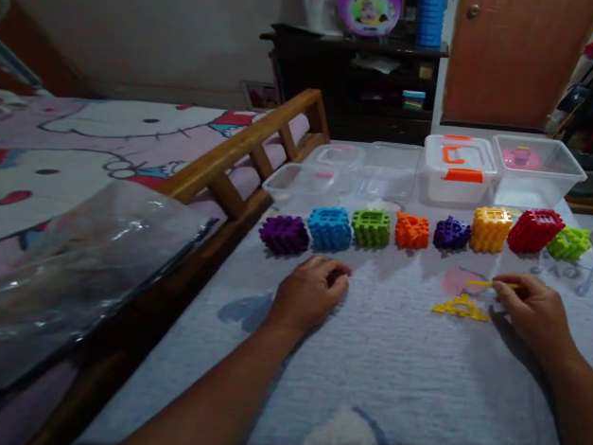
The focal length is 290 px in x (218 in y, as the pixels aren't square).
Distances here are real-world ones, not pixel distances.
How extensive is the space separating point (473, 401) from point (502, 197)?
1.465 ft

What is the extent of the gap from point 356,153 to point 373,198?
5.28 inches

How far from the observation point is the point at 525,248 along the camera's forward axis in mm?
389

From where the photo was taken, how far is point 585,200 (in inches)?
38.19

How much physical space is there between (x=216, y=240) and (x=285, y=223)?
0.255 metres

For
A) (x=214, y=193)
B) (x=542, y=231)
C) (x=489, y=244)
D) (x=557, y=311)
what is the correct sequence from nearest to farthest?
(x=557, y=311)
(x=542, y=231)
(x=489, y=244)
(x=214, y=193)

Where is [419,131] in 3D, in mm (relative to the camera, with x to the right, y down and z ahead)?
(718, -776, 1728)

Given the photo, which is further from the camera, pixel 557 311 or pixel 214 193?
pixel 214 193

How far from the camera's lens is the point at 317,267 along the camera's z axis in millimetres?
414

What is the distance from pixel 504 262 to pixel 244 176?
0.618 meters

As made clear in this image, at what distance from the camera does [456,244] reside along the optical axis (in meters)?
0.441

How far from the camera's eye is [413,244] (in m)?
0.452

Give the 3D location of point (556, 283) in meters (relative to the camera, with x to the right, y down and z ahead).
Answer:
(0.375, 0.132, 0.342)

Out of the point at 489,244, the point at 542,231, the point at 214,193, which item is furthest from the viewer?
the point at 214,193

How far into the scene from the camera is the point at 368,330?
37.7cm

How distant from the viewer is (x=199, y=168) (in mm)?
630

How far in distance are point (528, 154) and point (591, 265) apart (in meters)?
1.070

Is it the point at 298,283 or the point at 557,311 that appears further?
the point at 298,283

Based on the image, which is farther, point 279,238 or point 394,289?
point 279,238

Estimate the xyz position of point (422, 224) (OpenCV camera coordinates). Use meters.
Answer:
(0.187, 0.006, 0.438)

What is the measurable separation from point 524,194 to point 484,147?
0.531 ft

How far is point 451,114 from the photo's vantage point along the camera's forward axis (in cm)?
211.3

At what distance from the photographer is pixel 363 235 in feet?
1.546
